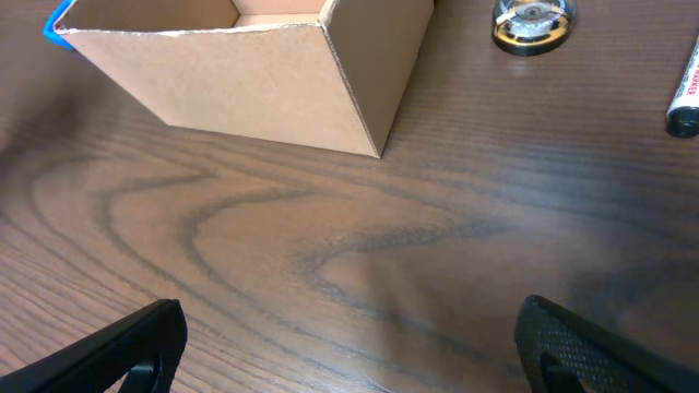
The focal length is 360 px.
sideways and up-down TCP shift to the marker located at <683, 114>: 0.158m to the right / 0.037m up
